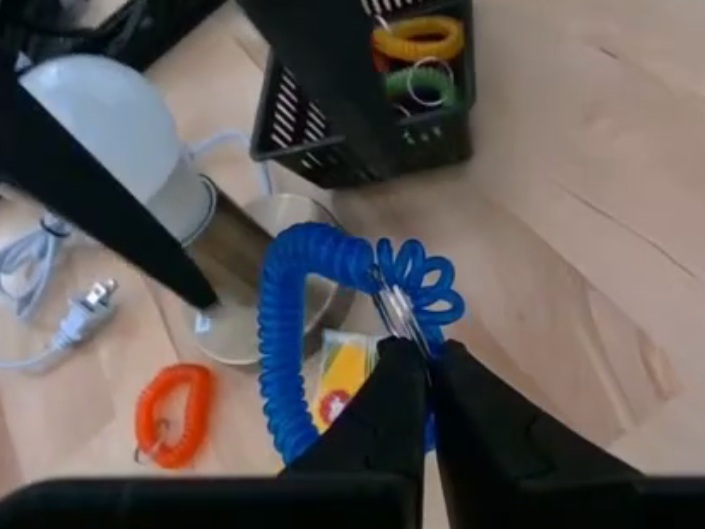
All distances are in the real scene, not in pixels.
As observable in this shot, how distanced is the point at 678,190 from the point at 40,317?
384 mm

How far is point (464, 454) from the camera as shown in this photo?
0.075 m

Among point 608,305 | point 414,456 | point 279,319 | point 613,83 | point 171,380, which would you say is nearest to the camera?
point 414,456

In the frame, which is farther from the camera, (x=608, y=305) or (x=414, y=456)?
(x=608, y=305)

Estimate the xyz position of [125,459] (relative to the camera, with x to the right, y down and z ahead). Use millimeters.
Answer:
(-119, 103, 293)

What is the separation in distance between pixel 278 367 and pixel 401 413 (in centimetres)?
4.9

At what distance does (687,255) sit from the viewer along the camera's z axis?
21.6 cm

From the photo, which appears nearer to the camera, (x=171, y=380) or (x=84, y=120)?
(x=84, y=120)

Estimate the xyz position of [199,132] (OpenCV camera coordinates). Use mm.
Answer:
(-107, -93, 396)

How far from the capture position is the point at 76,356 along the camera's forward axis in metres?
0.346

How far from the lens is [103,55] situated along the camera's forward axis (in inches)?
18.22

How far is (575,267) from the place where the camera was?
234mm

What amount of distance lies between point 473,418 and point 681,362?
168mm

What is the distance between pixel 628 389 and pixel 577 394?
1.9 cm

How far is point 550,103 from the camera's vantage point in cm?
27.9

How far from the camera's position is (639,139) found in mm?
248

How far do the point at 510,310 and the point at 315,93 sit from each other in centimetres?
15.1

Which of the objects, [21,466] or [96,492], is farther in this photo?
[21,466]

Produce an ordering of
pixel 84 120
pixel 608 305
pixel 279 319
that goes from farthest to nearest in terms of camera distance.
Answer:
pixel 608 305, pixel 84 120, pixel 279 319

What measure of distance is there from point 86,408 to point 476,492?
1.012 ft

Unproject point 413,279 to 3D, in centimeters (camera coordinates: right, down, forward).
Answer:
(1.1, 0.3, 10.2)

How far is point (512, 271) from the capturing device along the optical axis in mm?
247

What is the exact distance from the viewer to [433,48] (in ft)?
0.979
